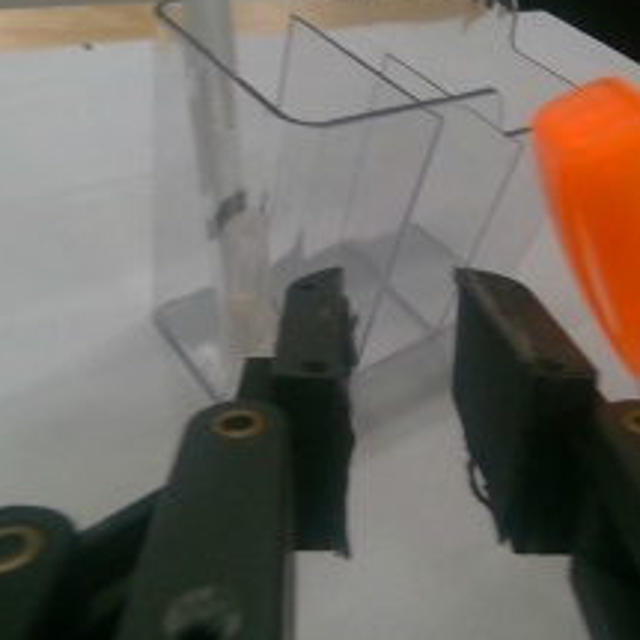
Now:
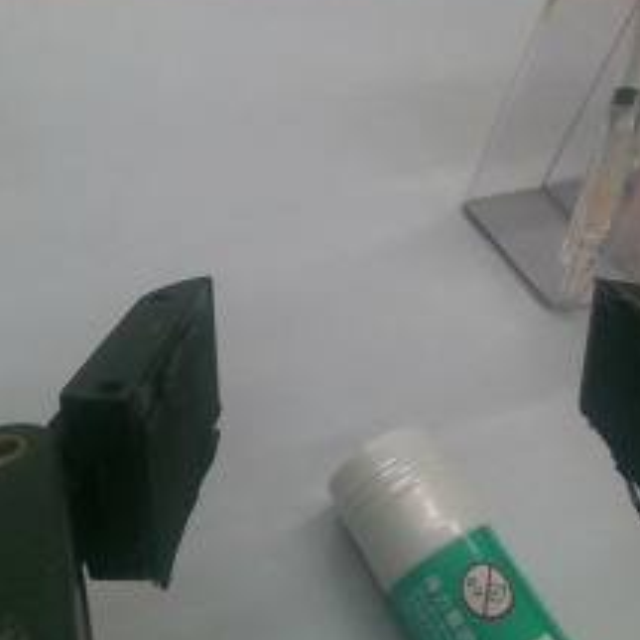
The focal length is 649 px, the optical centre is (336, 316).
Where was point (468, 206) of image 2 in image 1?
[161, 311]
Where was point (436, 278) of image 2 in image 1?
[107, 410]
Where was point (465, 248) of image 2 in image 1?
[151, 364]
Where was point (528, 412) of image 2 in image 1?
hidden
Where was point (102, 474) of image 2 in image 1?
on the gripper
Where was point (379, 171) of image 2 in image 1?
[61, 284]
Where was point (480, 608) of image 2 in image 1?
out of view
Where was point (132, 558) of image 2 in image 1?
on the gripper
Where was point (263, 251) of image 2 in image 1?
out of view
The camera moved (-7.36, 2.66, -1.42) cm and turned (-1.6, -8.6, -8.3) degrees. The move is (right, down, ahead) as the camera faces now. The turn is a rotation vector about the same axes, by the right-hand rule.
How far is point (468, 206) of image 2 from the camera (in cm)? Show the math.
Same point in image 1: (161, 311)
Lens distortion: small
With the camera's turn undone = (161, 311) rotated by (1.6, 8.6, 8.3) degrees = (265, 276)
Shift in x = 265 - 468 = -203 px
Pixels from centre = 265 - 336 = -71 px
Depth = (focal length * move right - pixels from centre * move ahead) / shift = (649 * (-7.36) - (-71) * (-1.42)) / (-203) = (-4776.64 - 100.82) / (-203) = -4877.46 / (-203) = 24.0 cm
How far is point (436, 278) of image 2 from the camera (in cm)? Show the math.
Same point in image 1: (107, 410)
Lens distortion: small
With the camera's turn undone = (107, 410) rotated by (1.6, 8.6, 8.3) degrees = (203, 362)
Shift in x = 203 - 436 = -233 px
Pixels from centre = 203 - 336 = -133 px
Depth = (focal length * move right - pixels from centre * move ahead) / shift = (649 * (-7.36) - (-133) * (-1.42)) / (-233) = (-4776.64 - 188.86) / (-233) = -4965.5 / (-233) = 21.3 cm
